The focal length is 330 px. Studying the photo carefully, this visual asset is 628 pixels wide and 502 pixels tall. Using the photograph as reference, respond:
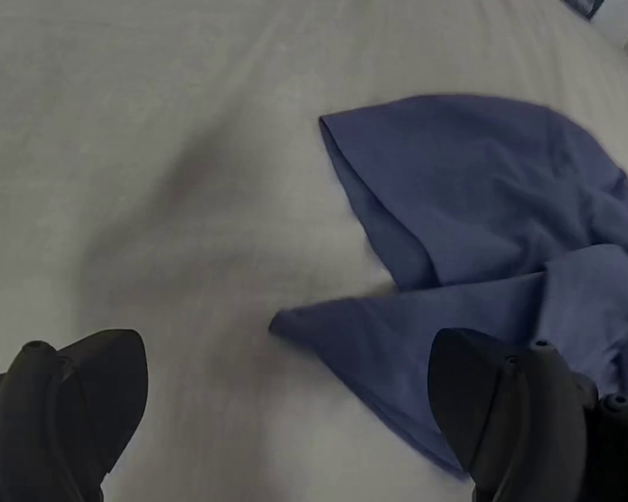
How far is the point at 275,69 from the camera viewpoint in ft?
0.571

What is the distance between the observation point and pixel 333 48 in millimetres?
193

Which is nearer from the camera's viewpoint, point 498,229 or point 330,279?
point 330,279

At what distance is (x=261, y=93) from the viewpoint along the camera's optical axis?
0.166 meters

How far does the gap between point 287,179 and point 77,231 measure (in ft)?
0.331

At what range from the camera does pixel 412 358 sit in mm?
144

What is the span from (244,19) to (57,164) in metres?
0.152

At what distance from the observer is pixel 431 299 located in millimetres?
152

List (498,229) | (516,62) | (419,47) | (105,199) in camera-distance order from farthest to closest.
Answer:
1. (516,62)
2. (419,47)
3. (498,229)
4. (105,199)

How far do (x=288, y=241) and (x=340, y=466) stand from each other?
0.103 meters

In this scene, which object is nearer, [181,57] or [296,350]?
[296,350]

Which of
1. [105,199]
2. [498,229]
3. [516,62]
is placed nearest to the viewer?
[105,199]

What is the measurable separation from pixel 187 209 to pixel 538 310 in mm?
191

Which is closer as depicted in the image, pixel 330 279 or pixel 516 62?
pixel 330 279

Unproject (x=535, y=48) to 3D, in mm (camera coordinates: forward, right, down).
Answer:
(309, 290, -238)

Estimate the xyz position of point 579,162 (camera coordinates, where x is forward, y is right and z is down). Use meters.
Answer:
(0.234, 0.242, -0.065)

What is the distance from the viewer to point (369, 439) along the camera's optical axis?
133mm

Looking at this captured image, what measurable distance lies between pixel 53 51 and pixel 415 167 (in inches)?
9.20

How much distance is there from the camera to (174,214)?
13.6cm

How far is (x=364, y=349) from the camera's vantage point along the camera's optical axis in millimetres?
140

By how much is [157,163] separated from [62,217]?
0.052m

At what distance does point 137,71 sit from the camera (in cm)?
14.9

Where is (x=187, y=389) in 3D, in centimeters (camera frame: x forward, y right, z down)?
(11.9, -4.7, 5.6)
